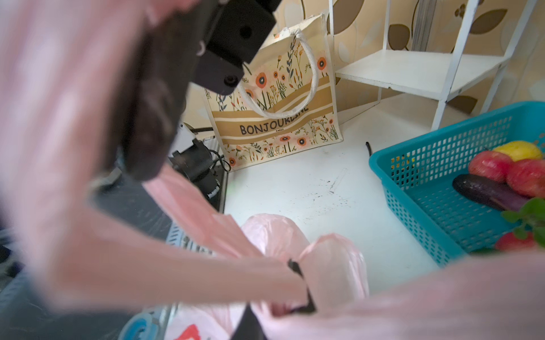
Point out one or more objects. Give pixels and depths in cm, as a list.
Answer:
- cream canvas tote [274, 118]: 43.7 cm

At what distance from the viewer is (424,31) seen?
0.63 m

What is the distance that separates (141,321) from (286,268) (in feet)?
1.21

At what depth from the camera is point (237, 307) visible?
0.23 m

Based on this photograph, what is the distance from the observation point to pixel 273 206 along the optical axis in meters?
0.45

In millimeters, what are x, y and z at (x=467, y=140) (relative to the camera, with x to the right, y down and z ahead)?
(359, -44, 366)

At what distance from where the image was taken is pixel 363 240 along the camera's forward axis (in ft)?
1.13

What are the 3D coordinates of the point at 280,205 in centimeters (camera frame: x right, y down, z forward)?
(0.3, 8.7, 44.5)

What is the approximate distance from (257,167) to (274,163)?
0.05m

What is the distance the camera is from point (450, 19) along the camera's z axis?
55.7cm

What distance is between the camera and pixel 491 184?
12.67 inches

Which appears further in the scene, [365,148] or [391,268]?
[365,148]

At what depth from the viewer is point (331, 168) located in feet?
1.63

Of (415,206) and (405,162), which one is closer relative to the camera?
(415,206)

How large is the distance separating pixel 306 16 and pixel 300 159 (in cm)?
41.6

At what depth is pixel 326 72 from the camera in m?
0.49

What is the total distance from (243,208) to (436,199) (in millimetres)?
402

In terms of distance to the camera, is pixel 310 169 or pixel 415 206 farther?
pixel 310 169
